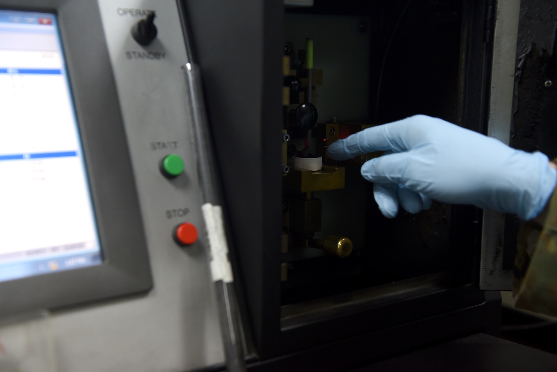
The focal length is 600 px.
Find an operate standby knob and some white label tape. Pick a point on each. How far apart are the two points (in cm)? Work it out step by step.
Operate standby knob: at (144, 30), depth ≈ 52.8 cm
White label tape: at (217, 243), depth ≈ 51.2 cm
Difference in the image plane ≈ 19.7 cm
Depth difference = 52.8 - 51.2 = 1.6 cm
Distance = sqrt(difference in the image plane^2 + depth difference^2) = sqrt(19.7^2 + 1.6^2) = 19.8 cm
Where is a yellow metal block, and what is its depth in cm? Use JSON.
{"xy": [315, 179], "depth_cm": 66.7}
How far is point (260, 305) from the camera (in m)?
0.514
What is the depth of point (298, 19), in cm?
72.1
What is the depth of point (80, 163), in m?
0.507
